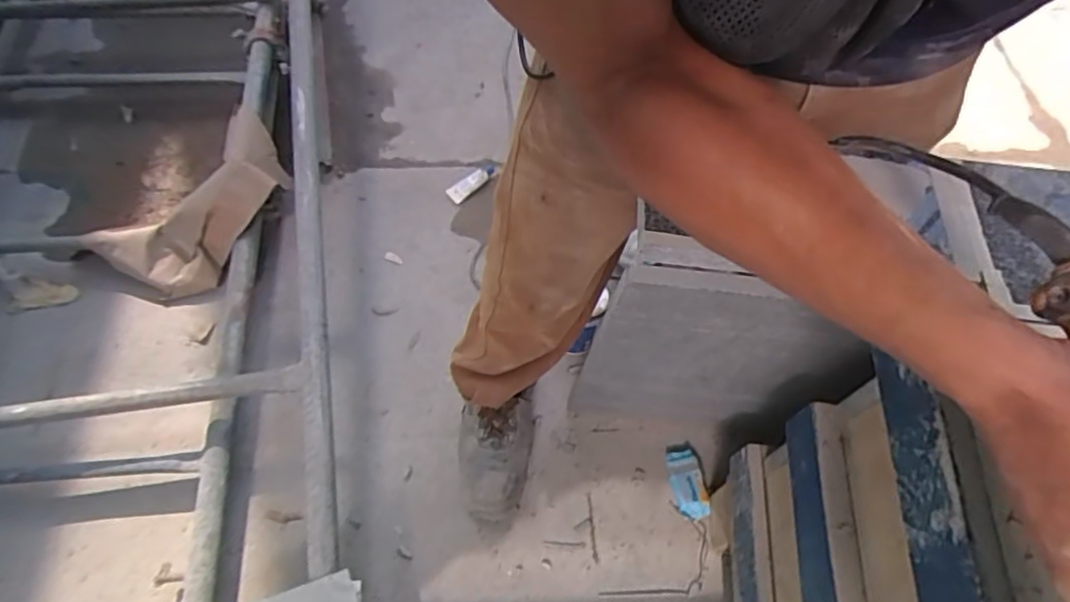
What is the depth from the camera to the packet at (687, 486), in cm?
106.9
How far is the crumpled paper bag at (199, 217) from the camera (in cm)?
119.0
